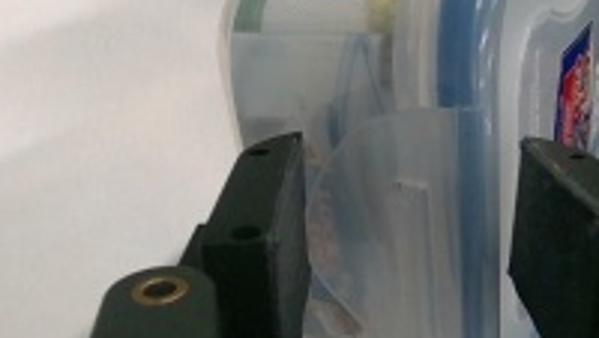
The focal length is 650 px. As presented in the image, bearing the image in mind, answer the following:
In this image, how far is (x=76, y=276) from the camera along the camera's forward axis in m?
0.153

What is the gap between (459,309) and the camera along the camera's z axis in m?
0.115

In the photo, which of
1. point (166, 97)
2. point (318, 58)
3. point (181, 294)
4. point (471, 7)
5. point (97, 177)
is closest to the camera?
point (181, 294)

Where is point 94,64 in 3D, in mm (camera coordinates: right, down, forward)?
(-57, -29, 193)

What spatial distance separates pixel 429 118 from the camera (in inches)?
4.11

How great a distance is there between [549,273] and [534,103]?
48mm

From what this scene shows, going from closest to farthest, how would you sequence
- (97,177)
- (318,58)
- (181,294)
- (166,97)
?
(181,294)
(318,58)
(97,177)
(166,97)

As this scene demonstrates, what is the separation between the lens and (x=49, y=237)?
0.155 meters

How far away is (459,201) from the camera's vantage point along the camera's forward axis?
10.5 cm

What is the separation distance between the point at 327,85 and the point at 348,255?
3.7cm

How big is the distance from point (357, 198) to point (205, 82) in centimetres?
10.0

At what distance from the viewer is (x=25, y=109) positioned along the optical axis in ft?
0.565

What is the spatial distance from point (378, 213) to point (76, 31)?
0.117m

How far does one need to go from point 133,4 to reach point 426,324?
14.5 cm

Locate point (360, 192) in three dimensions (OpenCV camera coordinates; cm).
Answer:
(1.2, 0.5, 12.6)

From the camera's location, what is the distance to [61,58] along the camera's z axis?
18.8 centimetres

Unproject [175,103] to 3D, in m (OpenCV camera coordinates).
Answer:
(-0.036, -0.019, 0.200)

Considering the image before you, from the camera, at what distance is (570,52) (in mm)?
149

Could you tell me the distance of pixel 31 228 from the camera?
0.155 m

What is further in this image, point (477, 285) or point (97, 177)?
point (97, 177)

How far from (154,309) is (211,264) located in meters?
0.011

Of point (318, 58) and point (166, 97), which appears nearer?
point (318, 58)
